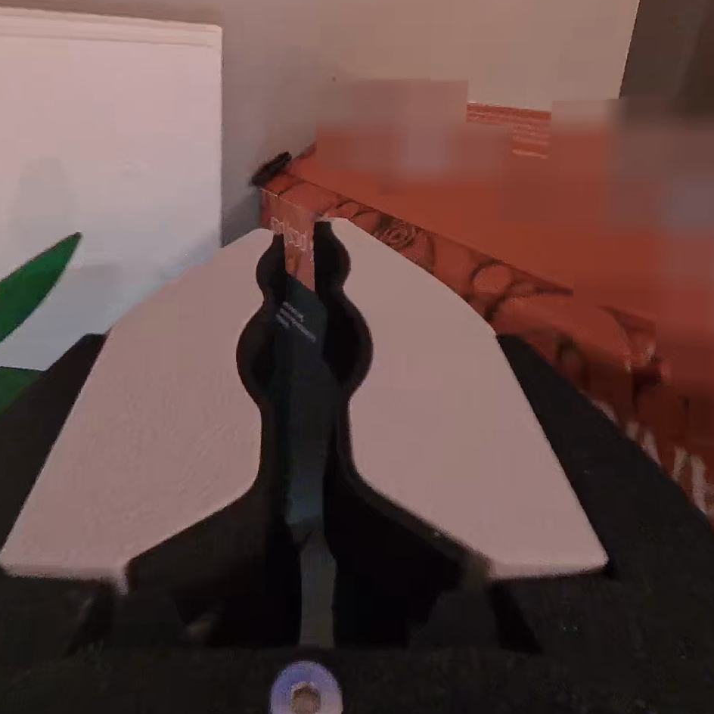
Q: Estimate the camera's range to point (18,295). I need it in cm.
A: 17.2 centimeters
Q: In terms of distance to the camera, which is greater: point (595,58) or point (382,589)?
A: point (595,58)
Q: How far is point (296,116) from me, looking through this camera? I need it in cm.
A: 19.6 centimeters
